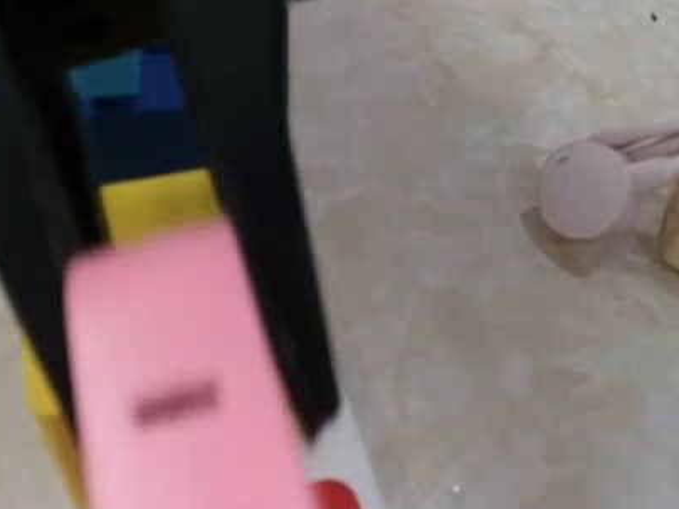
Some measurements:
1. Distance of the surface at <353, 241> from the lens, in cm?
31.5 centimeters.
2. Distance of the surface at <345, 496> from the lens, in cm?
15.9 centimeters.
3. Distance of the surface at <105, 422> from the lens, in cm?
6.9 centimeters.
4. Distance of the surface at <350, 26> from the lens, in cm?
39.7 centimeters.
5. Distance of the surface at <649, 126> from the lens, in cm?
29.6 centimeters.
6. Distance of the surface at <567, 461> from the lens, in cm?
27.0 centimeters.
